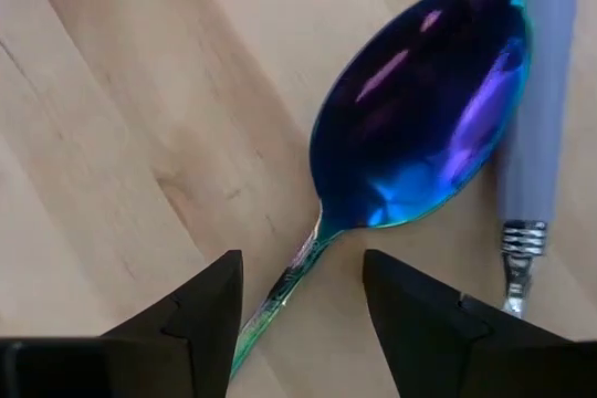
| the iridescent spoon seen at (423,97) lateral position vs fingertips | right 0.025 metres |
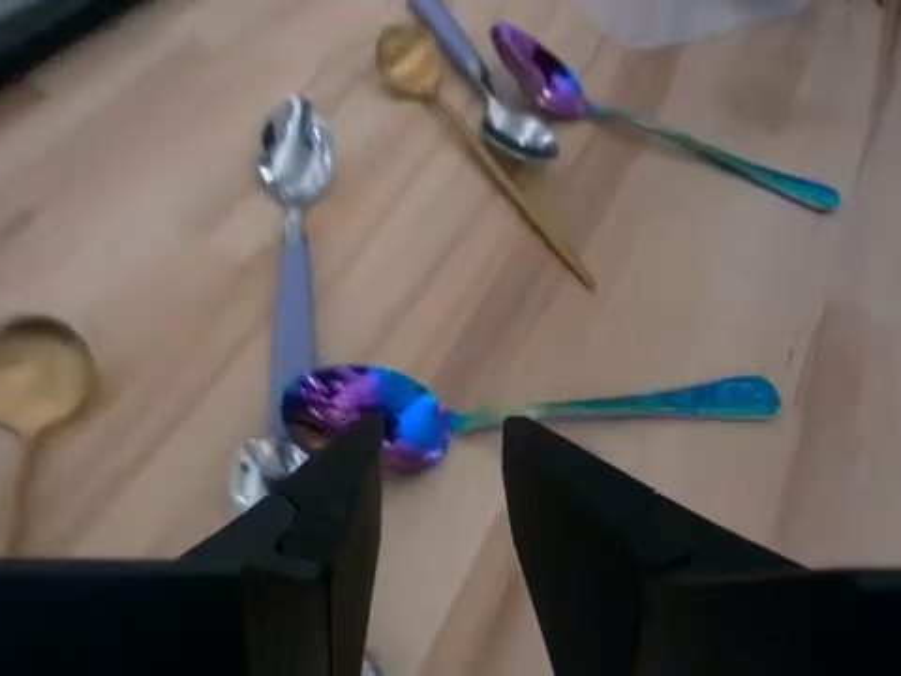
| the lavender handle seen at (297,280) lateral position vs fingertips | left 0.050 metres |
